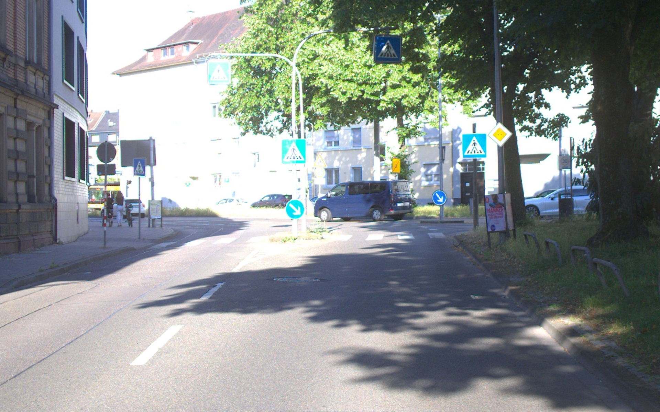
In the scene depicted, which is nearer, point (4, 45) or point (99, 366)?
point (99, 366)

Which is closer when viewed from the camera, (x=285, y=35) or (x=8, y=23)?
(x=8, y=23)

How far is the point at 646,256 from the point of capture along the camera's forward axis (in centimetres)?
1863

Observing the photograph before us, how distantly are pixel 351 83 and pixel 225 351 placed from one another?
4909 centimetres

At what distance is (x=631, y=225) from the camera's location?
2118cm

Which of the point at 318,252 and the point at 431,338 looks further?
the point at 318,252

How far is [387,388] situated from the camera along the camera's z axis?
9.09 m

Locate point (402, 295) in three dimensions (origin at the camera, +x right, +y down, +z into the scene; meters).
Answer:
(1.09, 1.35, 17.12)

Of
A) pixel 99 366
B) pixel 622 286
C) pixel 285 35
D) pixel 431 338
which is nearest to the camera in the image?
pixel 99 366

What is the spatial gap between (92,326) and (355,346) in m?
3.46

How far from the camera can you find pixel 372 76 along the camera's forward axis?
59.3 metres

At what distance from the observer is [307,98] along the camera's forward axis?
64922mm

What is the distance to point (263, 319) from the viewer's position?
1369 centimetres

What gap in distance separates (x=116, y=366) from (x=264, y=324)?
314 cm

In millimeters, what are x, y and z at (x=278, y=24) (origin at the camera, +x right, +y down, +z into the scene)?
(-2749, -9883, 65962)

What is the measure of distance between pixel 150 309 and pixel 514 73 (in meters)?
19.3

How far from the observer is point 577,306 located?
1419 cm

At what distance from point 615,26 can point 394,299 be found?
289 inches

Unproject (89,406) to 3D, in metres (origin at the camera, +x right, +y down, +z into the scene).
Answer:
(-1.66, 1.42, 8.19)

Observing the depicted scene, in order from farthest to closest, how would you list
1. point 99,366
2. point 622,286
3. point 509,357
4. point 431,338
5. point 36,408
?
point 622,286
point 431,338
point 509,357
point 99,366
point 36,408

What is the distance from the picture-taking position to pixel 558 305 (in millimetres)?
14658

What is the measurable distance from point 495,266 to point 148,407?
14.4 m

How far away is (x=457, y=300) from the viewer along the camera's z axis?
1648cm
